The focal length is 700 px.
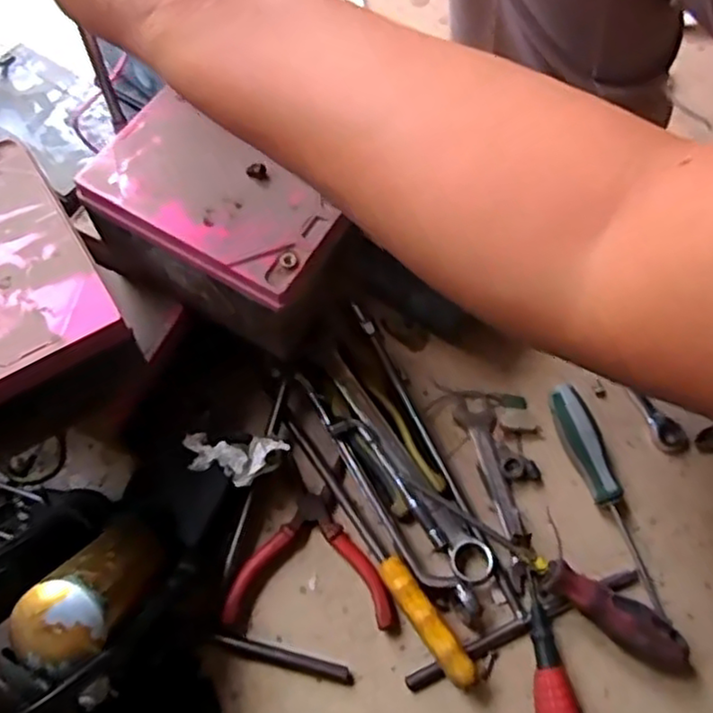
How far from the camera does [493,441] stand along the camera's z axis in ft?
1.813

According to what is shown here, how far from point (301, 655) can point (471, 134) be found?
386 millimetres

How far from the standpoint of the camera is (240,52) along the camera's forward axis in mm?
256

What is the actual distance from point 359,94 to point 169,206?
0.200m

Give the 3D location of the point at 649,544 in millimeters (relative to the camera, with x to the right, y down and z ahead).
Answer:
(218, 139, 523)

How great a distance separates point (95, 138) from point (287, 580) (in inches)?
14.47

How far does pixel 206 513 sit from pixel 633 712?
315 mm

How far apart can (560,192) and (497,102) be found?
44 mm

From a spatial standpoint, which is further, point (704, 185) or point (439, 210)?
point (439, 210)

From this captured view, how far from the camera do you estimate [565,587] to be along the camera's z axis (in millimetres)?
490

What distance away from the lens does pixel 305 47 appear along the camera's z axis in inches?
9.89

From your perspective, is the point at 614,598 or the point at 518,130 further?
the point at 614,598

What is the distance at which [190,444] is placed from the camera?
0.503 metres

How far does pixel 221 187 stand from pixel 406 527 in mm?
286

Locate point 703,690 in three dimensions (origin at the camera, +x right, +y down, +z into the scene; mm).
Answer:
(236, 227, 485)

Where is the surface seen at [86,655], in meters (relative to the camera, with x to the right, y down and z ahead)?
(-0.137, 0.152, 0.369)

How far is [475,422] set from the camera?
556 mm

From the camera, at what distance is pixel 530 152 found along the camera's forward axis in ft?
0.700

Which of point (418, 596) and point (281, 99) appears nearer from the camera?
point (281, 99)

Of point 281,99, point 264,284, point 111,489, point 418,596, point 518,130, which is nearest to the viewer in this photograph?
point 518,130

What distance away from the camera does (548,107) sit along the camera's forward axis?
225 millimetres

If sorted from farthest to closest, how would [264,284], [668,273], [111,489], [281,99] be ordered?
[111,489], [264,284], [281,99], [668,273]

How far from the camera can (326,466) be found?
1.774 feet
